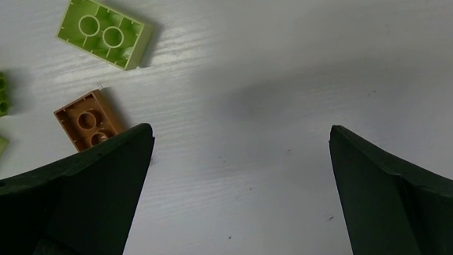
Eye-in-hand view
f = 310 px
length estimate for the light green brick at (x=95, y=28): 50 millimeters.
the light green brick at (x=95, y=28) span across: 31 millimeters.
